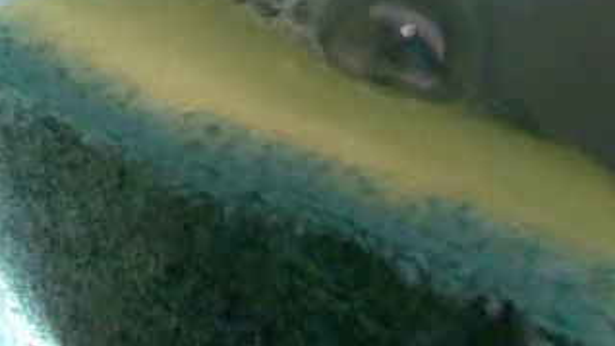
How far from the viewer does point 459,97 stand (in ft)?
0.255

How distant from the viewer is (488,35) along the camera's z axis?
7.5 cm

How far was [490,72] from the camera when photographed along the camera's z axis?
7.7cm

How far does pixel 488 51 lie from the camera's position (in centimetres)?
7.6

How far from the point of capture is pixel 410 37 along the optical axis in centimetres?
7.5
